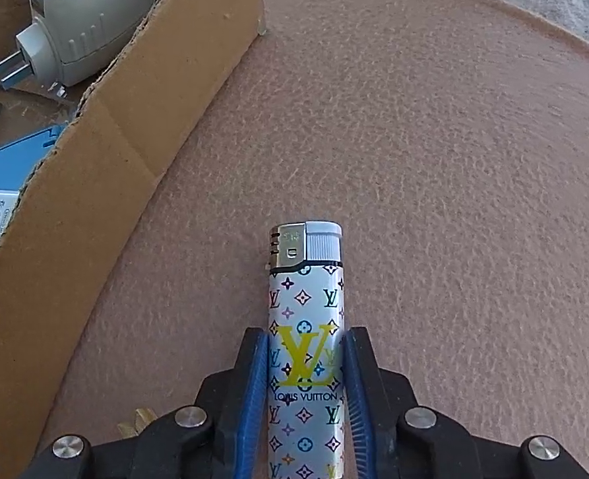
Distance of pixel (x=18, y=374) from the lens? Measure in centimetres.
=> It's roughly 10.2 cm from the lens.
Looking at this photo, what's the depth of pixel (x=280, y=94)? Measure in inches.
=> It's roughly 6.6 in from the lens.
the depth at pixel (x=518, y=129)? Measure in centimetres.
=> Depth: 15.5 cm.
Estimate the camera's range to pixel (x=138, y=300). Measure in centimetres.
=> I'd estimate 14.2 cm.
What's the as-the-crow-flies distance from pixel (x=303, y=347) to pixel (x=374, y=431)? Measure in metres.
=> Roughly 0.042 m.
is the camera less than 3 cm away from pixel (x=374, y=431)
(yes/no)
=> No
